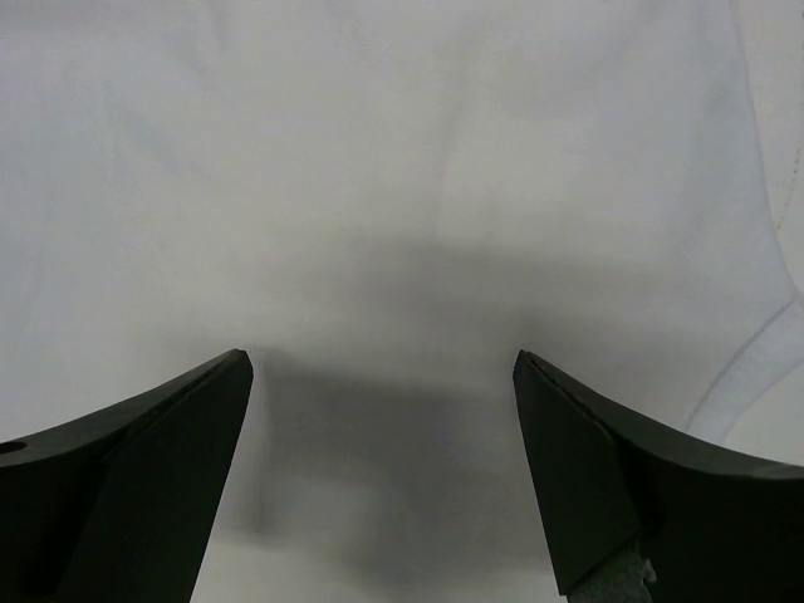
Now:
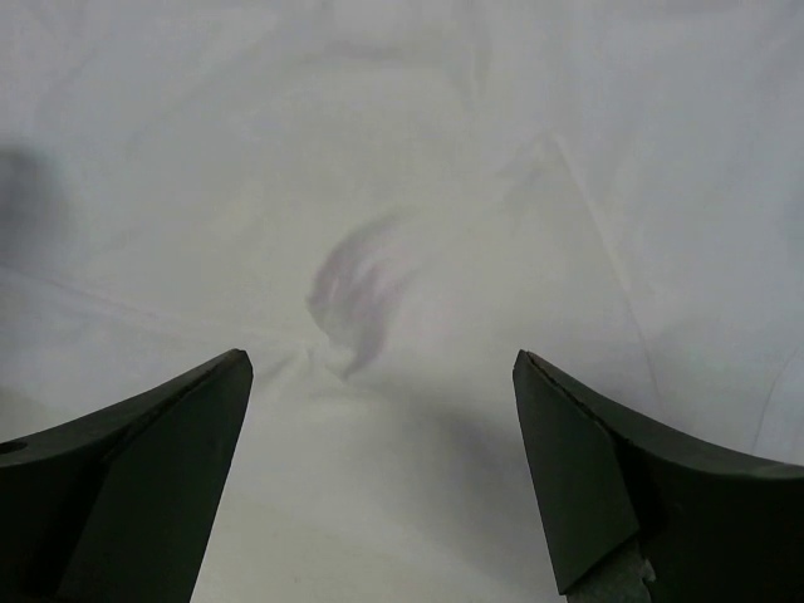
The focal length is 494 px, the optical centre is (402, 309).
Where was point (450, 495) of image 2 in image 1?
out of view
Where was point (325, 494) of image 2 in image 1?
out of view
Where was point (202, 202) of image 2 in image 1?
out of view
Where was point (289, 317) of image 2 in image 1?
out of view
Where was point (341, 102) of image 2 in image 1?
hidden
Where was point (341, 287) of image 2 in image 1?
out of view
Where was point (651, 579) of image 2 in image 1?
on the gripper
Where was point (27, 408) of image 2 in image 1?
out of view
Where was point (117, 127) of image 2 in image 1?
out of view
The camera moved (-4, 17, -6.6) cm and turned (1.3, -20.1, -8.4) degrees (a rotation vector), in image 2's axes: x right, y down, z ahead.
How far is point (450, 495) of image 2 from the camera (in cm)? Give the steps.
Match in image 1: out of view, so can't triangulate
Depth by eye ≈ 26.1 cm
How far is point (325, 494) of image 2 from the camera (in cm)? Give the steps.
Match in image 1: out of view, so can't triangulate
Depth by eye ≈ 29.4 cm
